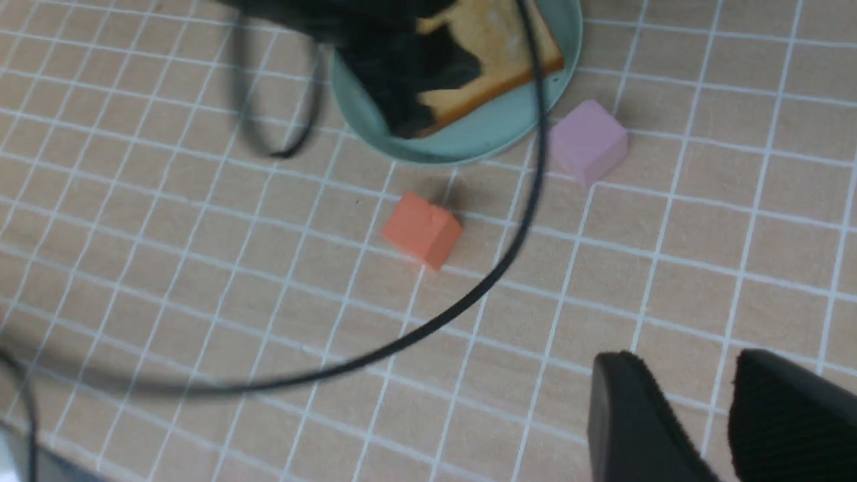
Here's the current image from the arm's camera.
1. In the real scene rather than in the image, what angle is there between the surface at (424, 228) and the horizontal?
~4 degrees
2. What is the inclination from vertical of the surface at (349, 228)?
~90 degrees
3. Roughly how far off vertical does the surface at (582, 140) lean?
~89 degrees
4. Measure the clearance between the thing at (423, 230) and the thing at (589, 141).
~7.4 cm
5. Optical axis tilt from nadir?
~26 degrees
